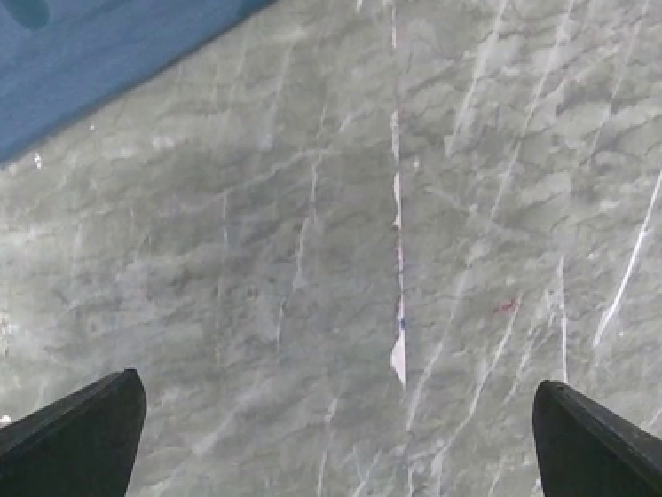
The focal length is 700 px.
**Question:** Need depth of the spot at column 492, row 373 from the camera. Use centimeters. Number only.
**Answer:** 30.0

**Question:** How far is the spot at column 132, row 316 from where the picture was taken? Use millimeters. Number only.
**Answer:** 248

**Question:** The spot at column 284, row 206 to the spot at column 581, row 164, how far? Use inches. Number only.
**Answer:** 5.1

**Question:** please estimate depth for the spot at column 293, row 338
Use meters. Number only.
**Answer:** 0.269

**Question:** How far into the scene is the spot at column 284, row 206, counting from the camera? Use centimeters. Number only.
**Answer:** 25.8

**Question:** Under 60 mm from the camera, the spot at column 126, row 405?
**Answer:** no

